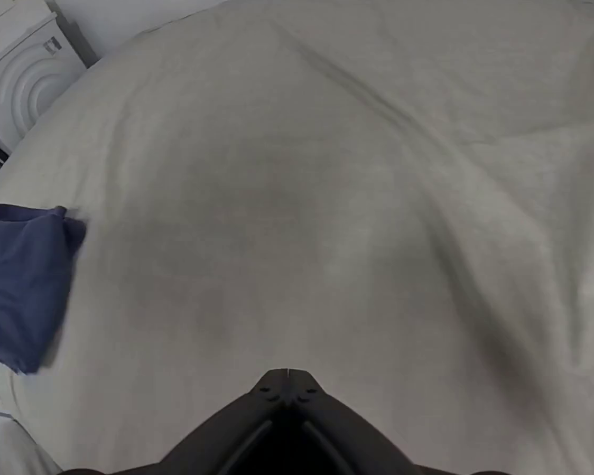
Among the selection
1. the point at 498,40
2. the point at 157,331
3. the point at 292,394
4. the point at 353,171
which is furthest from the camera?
the point at 498,40

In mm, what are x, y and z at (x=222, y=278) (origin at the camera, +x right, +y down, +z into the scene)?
(-52, 28, 205)

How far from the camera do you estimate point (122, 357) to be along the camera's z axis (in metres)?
0.188

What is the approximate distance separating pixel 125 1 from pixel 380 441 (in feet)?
4.936

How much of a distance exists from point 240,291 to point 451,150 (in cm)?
19.3

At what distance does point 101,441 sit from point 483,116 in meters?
0.411

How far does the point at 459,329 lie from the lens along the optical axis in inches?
5.79

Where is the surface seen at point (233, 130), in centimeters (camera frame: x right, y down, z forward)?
(-6.6, -11.3, 29.9)

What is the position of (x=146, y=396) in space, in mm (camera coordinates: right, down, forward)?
(-102, 108, 168)

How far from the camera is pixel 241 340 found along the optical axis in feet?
0.572

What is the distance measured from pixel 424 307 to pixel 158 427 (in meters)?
0.182

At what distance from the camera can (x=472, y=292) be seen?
0.510 ft

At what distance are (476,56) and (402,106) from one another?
158mm

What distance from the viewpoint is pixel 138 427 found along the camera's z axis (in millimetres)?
157

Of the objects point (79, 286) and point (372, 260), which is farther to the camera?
point (79, 286)

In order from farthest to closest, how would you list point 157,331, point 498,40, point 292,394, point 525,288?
point 498,40 → point 157,331 → point 525,288 → point 292,394

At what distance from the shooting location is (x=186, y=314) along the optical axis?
195 millimetres

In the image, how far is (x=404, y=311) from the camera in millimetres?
162

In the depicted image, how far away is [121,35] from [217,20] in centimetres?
76.0

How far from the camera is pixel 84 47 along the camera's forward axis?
1061mm

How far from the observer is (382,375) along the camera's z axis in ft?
0.477

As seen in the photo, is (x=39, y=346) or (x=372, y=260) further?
(x=39, y=346)

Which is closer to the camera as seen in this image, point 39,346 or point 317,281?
point 317,281
